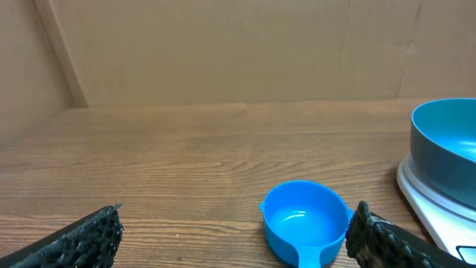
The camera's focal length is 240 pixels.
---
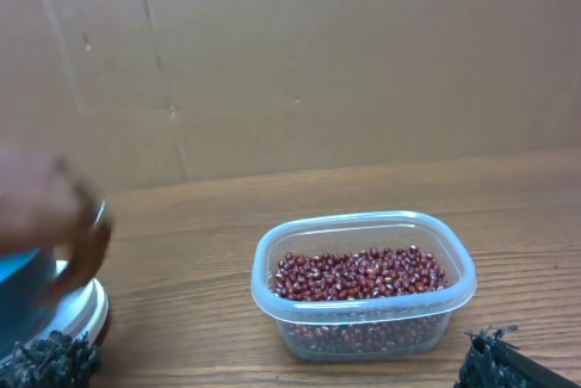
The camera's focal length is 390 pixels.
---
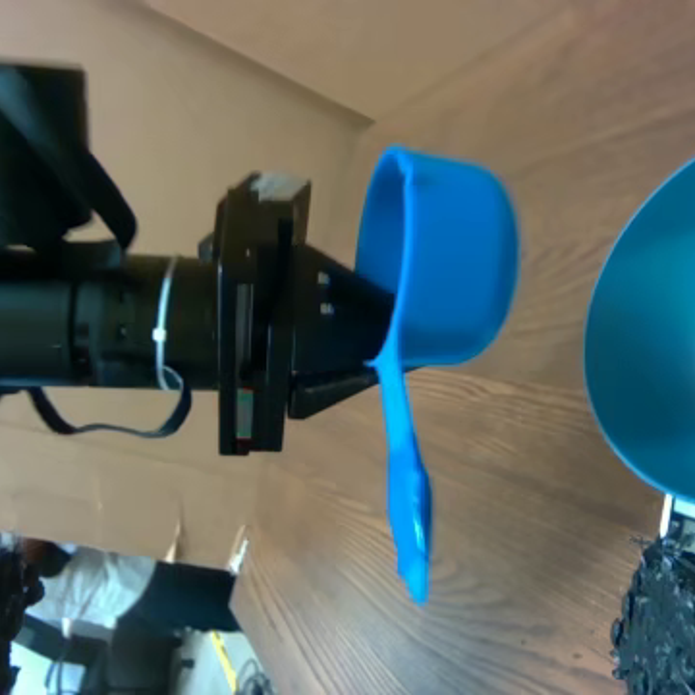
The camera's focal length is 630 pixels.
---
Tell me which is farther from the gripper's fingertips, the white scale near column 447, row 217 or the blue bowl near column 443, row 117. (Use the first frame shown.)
blue bowl
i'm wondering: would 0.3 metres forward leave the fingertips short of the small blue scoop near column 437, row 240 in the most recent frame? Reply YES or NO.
NO
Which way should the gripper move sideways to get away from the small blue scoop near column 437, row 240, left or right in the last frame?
left
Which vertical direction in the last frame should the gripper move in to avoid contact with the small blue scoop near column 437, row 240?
down
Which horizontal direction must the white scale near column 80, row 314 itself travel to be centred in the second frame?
right
